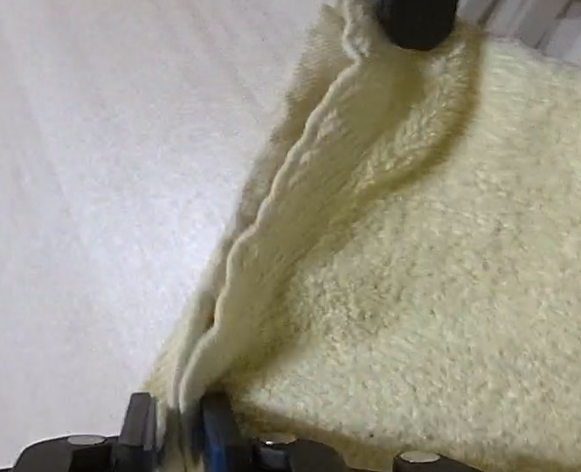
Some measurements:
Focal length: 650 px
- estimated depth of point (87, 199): 20.4 cm.
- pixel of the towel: (502, 288)
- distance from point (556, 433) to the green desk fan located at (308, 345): Not in frame.
